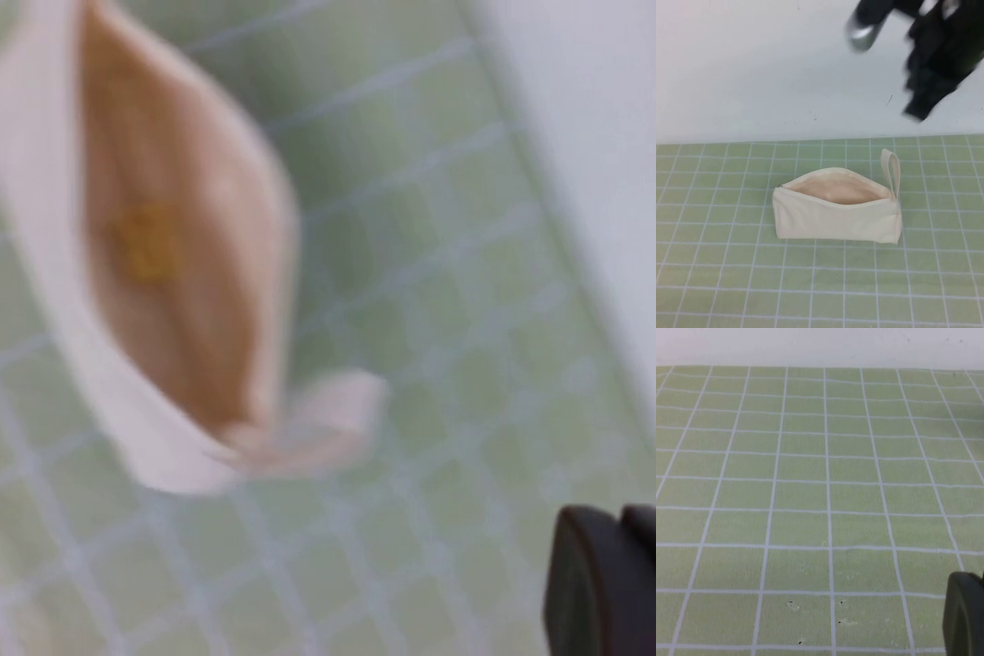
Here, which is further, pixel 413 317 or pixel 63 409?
pixel 413 317

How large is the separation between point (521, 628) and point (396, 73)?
0.334 metres

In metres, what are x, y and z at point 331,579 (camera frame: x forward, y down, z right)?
(0.444, 0.136, 0.002)

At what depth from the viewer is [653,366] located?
1.723 ft

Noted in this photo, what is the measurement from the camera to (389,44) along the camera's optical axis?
1.590 ft

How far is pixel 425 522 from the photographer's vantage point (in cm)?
47.2

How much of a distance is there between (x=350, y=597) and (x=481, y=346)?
0.163m

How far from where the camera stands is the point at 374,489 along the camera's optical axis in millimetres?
459

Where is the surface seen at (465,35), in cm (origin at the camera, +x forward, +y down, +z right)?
(50.7, -17.4, 8.1)

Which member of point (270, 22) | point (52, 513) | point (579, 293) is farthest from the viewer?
point (579, 293)

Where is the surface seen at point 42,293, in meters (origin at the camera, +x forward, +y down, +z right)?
(0.384, -0.016, -0.133)

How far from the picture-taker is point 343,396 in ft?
1.472

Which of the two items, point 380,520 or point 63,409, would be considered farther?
point 380,520

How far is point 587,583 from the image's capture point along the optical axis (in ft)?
0.325

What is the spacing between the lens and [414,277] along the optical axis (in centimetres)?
47.8

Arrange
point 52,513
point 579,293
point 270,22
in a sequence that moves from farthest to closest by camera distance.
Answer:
point 579,293
point 270,22
point 52,513

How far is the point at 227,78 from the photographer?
1.437 ft

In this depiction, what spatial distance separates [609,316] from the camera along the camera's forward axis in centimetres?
53.2

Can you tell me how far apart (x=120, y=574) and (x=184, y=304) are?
0.443 ft

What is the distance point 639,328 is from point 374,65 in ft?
0.738

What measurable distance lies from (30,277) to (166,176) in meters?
0.082

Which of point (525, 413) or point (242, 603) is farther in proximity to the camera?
point (525, 413)

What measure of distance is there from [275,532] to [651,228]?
0.874 ft
